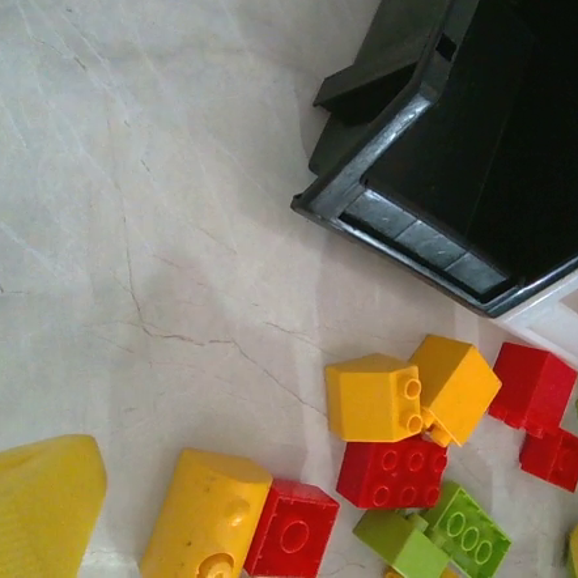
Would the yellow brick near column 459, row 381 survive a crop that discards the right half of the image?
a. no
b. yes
a. no
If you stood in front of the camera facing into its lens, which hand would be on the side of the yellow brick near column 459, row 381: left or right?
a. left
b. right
a. left
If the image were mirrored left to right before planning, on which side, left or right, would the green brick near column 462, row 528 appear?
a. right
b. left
b. left
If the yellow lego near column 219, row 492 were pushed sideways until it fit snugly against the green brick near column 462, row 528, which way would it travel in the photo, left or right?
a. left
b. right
b. right
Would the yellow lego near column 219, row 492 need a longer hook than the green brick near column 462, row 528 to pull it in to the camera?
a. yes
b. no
b. no
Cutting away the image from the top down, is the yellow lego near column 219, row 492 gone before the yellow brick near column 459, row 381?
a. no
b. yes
a. no
